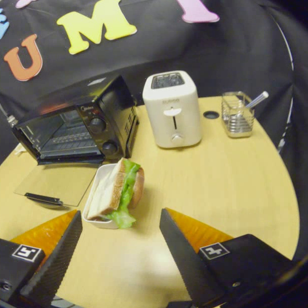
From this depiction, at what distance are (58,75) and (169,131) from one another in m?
0.70

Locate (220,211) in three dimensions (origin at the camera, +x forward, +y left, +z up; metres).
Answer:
(0.242, -0.121, -0.108)

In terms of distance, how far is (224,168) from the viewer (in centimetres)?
31.0

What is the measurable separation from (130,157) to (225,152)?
0.23 meters

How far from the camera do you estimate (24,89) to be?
0.66 meters

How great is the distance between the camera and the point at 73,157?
0.39 meters

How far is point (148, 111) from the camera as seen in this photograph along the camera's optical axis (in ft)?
1.10

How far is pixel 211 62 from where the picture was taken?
1.734 feet

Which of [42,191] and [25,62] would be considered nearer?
[42,191]

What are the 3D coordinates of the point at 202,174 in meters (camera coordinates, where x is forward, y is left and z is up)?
(0.311, -0.101, -0.048)

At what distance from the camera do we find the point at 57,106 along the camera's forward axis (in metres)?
0.30

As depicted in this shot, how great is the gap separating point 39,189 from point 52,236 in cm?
38.6

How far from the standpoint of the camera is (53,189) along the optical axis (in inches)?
13.92

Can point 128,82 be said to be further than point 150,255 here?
Yes

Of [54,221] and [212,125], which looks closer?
[54,221]

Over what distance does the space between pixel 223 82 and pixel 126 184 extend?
648 mm

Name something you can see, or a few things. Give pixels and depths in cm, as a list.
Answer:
- wooden table [222,176]: 29.6 cm

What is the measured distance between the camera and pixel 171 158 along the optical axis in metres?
0.37
